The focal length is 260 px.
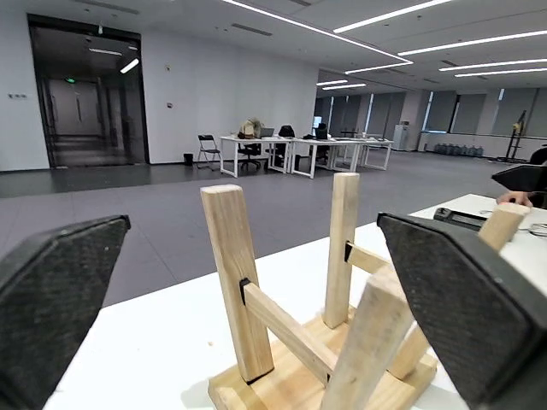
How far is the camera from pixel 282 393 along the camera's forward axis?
25.1 centimetres

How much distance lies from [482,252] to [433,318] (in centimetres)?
2.4

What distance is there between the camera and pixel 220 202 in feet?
0.667

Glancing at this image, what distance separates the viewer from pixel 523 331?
5.6 centimetres

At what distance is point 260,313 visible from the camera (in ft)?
0.718

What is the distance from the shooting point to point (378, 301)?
0.459ft

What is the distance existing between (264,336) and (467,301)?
0.221 metres

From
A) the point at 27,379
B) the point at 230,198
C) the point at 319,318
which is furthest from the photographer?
the point at 319,318

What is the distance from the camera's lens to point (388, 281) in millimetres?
140

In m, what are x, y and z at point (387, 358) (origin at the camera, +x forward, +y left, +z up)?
(0.153, -0.071, -0.087)

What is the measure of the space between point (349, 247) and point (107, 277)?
244 millimetres

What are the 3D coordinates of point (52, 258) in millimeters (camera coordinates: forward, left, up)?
(69, 57, -12)

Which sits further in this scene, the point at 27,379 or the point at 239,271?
the point at 239,271

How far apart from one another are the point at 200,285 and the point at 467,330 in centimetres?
40.0

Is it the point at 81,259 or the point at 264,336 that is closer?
the point at 81,259

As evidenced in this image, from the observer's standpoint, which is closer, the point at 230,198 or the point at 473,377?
the point at 473,377

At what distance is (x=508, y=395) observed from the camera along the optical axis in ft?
0.197

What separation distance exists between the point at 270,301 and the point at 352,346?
78mm

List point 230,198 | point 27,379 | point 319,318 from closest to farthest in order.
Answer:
1. point 27,379
2. point 230,198
3. point 319,318

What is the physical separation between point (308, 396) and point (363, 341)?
0.143 m

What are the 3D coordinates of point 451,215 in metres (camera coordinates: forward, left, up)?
(0.784, -0.559, -0.011)

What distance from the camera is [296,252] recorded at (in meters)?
0.548

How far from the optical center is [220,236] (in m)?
0.213
